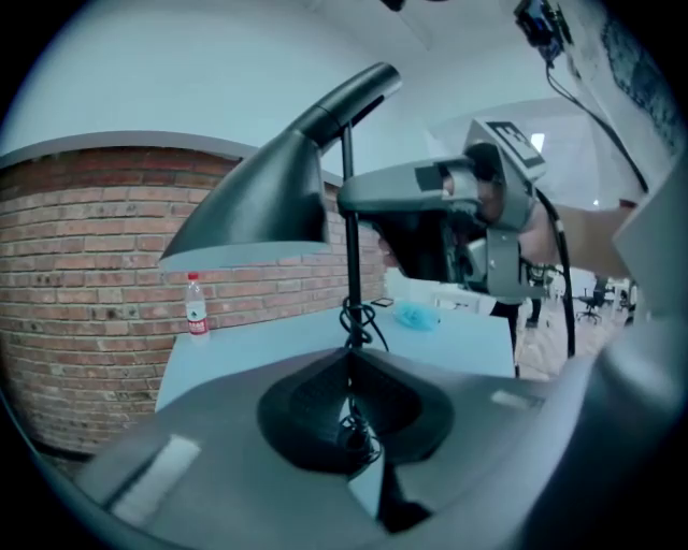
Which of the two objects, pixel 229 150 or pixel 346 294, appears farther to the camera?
pixel 346 294

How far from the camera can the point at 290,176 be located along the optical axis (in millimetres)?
96

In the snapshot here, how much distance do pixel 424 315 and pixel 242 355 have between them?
0.676 m

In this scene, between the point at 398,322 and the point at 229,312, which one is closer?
the point at 229,312

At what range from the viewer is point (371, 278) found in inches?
43.42

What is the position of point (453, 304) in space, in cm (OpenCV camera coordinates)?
(96.9, 28.9, 127.2)

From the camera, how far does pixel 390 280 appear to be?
1220 millimetres

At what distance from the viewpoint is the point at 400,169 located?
9.7 cm

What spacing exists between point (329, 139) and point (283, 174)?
2.76 inches

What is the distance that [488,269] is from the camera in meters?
0.094

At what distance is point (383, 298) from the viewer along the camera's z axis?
1110 millimetres

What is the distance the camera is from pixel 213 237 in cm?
8.1

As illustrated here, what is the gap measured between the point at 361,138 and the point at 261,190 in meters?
1.004

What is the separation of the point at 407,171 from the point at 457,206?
43 mm

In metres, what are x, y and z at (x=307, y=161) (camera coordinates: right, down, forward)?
(-0.027, -0.083, 0.106)

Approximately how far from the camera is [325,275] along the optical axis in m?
0.853

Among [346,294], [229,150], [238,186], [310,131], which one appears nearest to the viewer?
[238,186]
